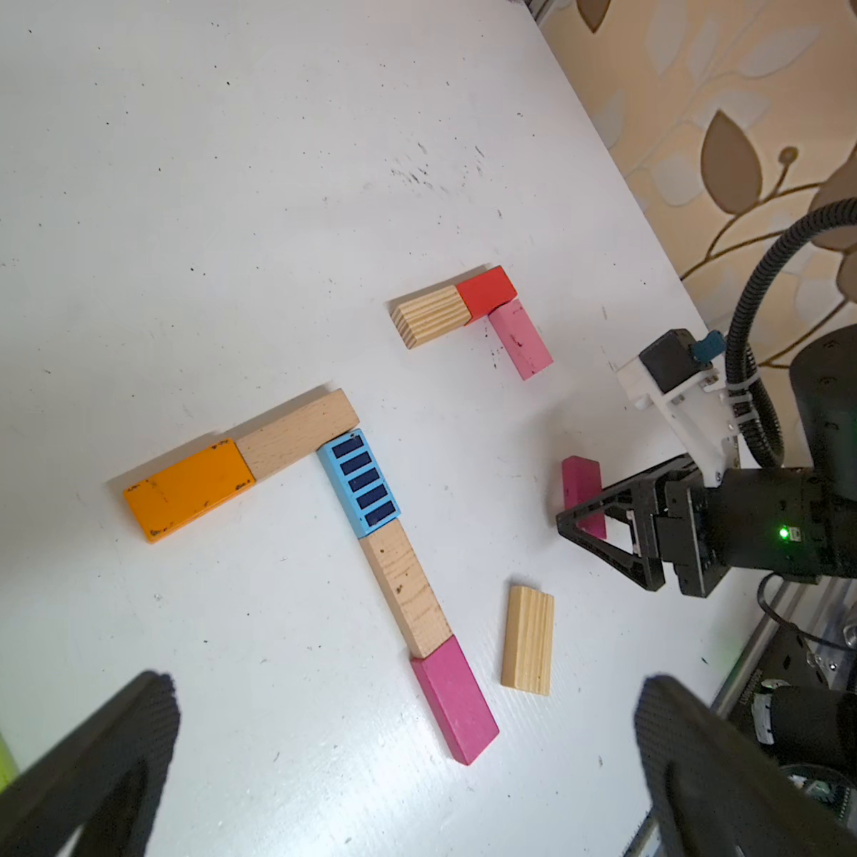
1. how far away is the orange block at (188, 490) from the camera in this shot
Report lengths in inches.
About 9.7 inches.
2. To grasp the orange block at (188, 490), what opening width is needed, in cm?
About 2.8 centimeters.
